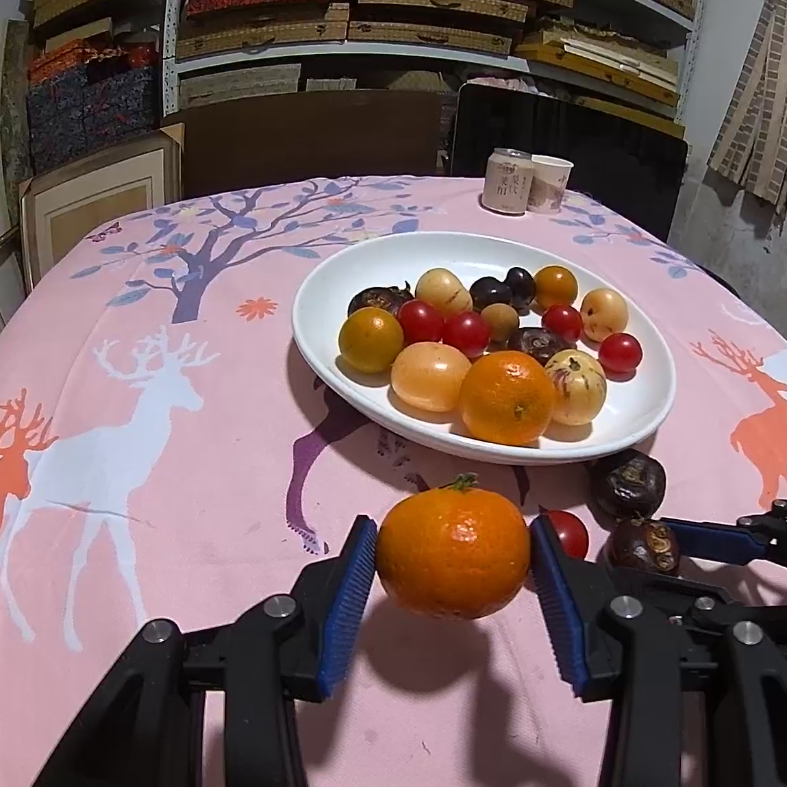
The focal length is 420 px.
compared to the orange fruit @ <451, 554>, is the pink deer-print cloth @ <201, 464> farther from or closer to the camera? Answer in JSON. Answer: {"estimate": "farther"}
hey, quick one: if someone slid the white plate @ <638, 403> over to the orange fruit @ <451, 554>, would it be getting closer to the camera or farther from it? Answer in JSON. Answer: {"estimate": "closer"}
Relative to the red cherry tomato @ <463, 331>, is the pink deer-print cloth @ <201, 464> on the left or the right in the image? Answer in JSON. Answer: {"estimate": "left"}
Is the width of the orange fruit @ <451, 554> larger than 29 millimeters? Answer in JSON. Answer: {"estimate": true}
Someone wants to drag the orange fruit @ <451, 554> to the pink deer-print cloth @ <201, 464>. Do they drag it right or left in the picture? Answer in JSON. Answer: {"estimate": "left"}
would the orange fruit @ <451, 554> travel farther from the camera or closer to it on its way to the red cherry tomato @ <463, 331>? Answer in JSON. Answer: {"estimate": "farther"}
